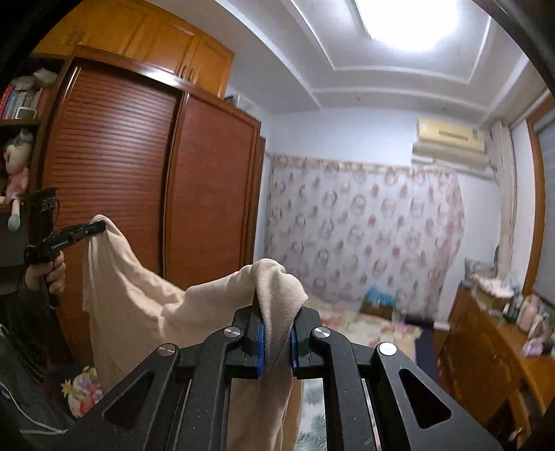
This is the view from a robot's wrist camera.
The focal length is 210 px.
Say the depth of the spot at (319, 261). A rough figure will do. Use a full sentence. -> The picture puts the spot at (319, 261) at a depth of 205 centimeters.
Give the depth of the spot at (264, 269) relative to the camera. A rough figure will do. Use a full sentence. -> The distance from the camera to the spot at (264, 269) is 10 centimeters.
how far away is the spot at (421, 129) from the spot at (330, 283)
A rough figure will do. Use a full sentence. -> A string stretched from the spot at (330, 283) to the spot at (421, 129) would measure 172 centimeters.
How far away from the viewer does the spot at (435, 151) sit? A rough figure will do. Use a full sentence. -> The distance between the lens and the spot at (435, 151) is 152 centimeters.
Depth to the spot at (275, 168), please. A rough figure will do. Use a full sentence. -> In camera coordinates, the spot at (275, 168) has a depth of 222 centimeters.
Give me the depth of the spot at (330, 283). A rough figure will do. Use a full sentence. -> The depth of the spot at (330, 283) is 201 centimeters.
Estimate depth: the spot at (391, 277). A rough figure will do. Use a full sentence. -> Measured from the camera, the spot at (391, 277) is 174 centimeters away.
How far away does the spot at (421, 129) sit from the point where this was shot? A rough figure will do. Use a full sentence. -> The spot at (421, 129) appears at a camera distance of 148 centimeters.
